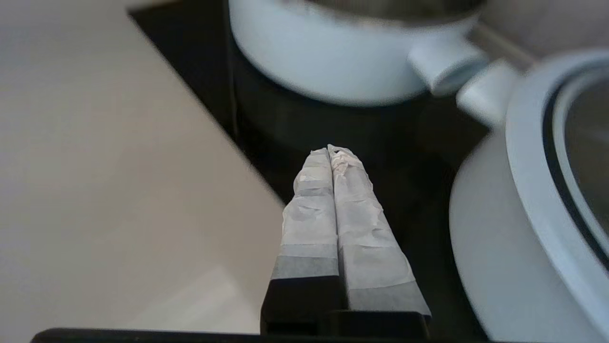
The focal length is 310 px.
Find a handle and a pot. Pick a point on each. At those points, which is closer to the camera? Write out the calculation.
Handle: pixel (485, 94), depth ≈ 25.8 cm
Pot: pixel (529, 205), depth ≈ 18.3 cm
Depths: 18.3 < 25.8
Closer: pot
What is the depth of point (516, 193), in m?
0.199
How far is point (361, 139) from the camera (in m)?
0.335
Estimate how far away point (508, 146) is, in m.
0.202
